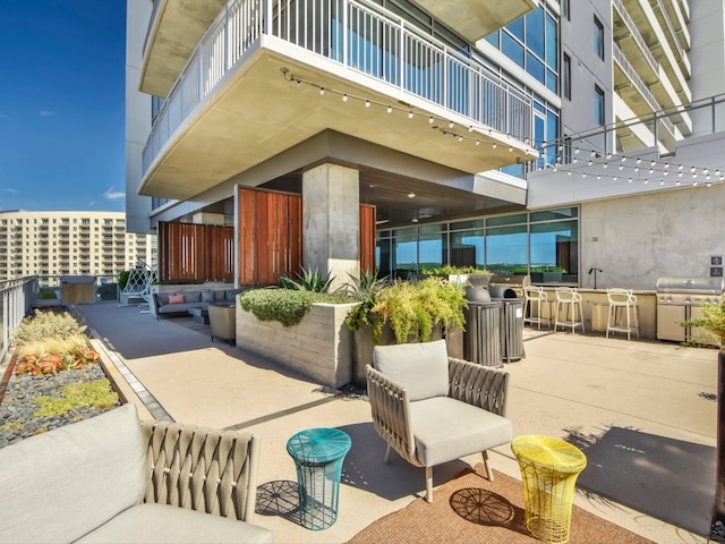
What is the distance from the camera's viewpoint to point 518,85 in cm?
1127

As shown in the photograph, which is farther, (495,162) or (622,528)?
(495,162)

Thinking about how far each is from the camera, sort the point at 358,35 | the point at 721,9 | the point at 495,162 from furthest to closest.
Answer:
the point at 721,9 > the point at 495,162 > the point at 358,35

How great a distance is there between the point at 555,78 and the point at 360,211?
31.5 ft

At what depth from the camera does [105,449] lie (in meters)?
1.65

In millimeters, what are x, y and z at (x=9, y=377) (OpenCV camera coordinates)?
(-4476, 1344, 4590)

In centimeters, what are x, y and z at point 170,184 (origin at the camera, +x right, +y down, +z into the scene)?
(-544, -249, 1026)

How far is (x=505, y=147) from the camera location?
24.0ft

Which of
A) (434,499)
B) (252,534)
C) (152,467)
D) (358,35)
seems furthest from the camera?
(358,35)

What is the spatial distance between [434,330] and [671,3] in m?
30.9

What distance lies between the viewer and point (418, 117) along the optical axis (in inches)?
233

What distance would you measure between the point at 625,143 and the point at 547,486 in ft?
84.9

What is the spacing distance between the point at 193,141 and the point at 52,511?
22.4ft

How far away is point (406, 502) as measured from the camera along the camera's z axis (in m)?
2.45

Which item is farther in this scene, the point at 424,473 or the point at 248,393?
the point at 248,393

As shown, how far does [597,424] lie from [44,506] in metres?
4.30

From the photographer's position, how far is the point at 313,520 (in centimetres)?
224

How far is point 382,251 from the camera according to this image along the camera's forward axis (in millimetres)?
18266

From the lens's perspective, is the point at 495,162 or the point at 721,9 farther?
the point at 721,9

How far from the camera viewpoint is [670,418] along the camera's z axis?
378cm

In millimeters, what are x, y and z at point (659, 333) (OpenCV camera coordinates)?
(6388, 1326, 7773)

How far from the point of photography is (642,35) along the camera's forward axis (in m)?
20.8

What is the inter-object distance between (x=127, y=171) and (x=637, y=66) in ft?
90.9
